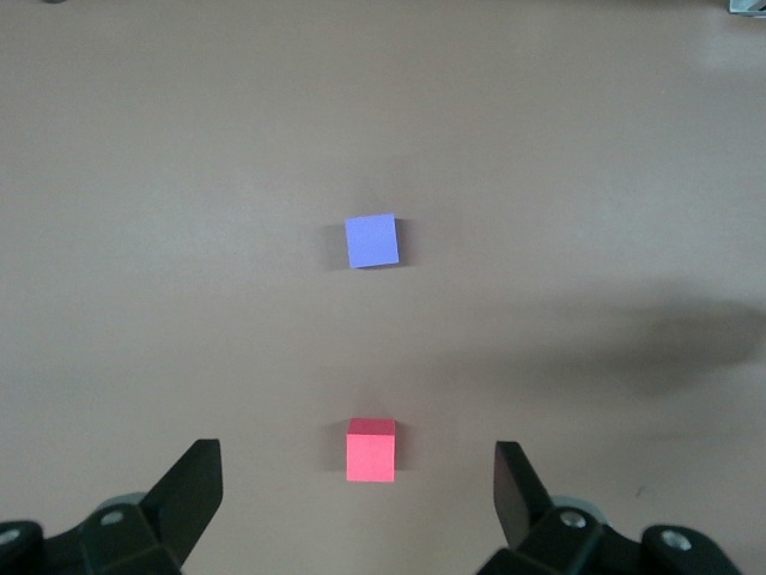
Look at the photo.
how wide would u say the purple-blue cube located at (371, 234) is approximately 2.3 inches
Quick one: is the red-pink cube located at (371, 442) under 5 inches wide? yes
If I'm looking through this camera, how far away is the purple-blue cube located at (371, 234)? approximately 22.3 inches
